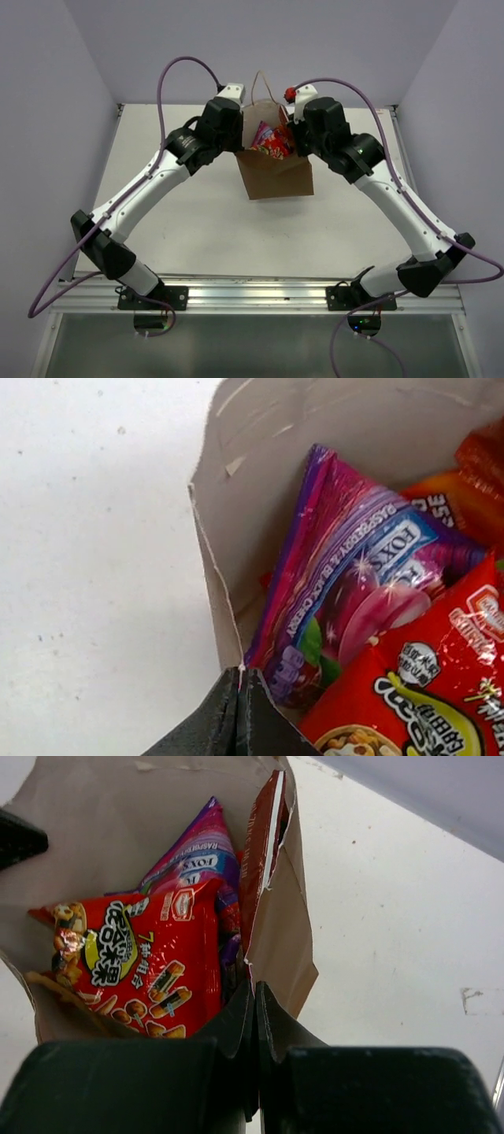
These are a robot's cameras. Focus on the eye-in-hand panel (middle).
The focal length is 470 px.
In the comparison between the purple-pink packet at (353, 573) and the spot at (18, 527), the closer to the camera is the purple-pink packet at (353, 573).
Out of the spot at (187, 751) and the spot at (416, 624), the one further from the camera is the spot at (416, 624).
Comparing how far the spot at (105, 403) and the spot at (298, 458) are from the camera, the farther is the spot at (105, 403).
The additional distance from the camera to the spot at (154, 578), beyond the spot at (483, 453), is 0.24 m.
